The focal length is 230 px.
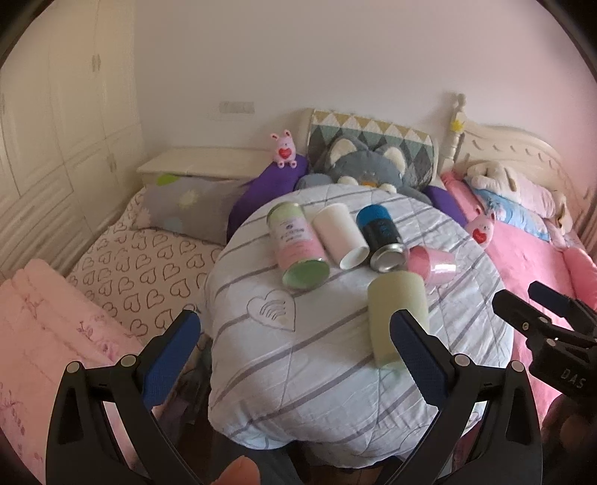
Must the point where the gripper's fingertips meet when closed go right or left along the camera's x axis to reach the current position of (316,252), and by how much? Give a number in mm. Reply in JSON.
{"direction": "right", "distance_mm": 30}

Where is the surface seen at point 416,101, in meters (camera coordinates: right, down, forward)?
(0.666, -0.784, 0.935)

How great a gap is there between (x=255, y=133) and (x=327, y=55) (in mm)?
660

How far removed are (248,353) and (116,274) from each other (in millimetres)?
947

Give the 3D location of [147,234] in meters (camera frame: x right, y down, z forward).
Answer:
(-0.748, -0.057, 1.015)

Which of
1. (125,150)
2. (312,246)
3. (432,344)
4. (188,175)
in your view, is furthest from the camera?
(125,150)

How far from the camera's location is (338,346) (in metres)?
0.253

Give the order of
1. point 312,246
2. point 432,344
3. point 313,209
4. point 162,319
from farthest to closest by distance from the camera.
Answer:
point 162,319
point 313,209
point 312,246
point 432,344

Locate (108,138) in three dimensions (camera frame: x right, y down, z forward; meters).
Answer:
(-1.350, -0.787, 1.134)

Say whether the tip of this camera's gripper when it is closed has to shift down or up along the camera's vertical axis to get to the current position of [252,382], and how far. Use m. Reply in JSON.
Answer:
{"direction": "down", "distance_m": 0.120}

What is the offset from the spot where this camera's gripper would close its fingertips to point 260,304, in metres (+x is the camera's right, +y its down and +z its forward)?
(-0.043, 0.041, 0.162)

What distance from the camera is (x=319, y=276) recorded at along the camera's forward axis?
30.6 centimetres

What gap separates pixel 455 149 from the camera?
0.983 metres

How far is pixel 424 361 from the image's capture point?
7.1cm

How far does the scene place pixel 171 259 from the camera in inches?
35.68

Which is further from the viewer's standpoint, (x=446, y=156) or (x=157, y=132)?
(x=157, y=132)

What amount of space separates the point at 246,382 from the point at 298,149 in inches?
42.83

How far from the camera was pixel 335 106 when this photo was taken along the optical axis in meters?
1.094

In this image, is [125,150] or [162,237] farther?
[125,150]

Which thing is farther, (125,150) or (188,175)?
(125,150)

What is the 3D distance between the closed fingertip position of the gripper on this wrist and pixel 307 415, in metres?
0.158

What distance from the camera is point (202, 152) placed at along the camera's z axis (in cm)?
140.0

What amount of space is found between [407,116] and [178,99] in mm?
1486

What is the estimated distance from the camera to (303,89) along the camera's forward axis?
1072 millimetres

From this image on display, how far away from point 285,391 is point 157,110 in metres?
1.920

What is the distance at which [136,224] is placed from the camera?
104.0cm

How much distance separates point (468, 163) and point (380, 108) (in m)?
0.624
